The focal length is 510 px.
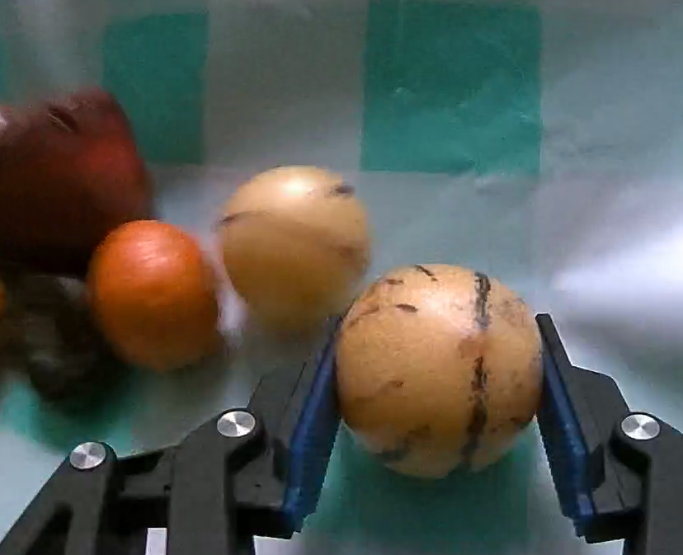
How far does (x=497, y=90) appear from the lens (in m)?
0.137

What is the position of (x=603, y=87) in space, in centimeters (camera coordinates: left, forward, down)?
(-7.8, 12.9, -5.6)

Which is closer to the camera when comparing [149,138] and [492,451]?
[492,451]

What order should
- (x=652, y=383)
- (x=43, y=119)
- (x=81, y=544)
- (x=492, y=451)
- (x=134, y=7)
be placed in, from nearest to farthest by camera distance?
(x=81, y=544) → (x=492, y=451) → (x=652, y=383) → (x=43, y=119) → (x=134, y=7)

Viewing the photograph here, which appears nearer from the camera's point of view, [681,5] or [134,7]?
[681,5]

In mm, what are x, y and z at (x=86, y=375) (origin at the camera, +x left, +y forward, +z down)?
(76, 135, 31)

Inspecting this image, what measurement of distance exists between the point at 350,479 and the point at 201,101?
0.417ft

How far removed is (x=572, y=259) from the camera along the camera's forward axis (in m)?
0.134

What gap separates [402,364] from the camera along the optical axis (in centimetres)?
8.8

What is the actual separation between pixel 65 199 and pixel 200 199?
47mm

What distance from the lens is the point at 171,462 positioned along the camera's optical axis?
0.272ft

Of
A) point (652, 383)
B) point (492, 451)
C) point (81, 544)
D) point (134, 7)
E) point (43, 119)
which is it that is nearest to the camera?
point (81, 544)

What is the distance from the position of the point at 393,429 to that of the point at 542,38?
0.388ft

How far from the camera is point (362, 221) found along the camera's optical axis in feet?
0.437

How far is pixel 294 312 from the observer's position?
0.430ft

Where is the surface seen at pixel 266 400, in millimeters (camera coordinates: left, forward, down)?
(15, 93, 23)

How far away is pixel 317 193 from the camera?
0.127 m

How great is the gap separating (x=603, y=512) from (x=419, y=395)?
0.121 ft

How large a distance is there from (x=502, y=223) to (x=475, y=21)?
6.2cm

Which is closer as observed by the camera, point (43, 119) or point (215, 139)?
point (43, 119)

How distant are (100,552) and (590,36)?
6.71 inches

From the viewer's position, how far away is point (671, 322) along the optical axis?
11.2cm

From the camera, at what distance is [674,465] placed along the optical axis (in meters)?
0.061
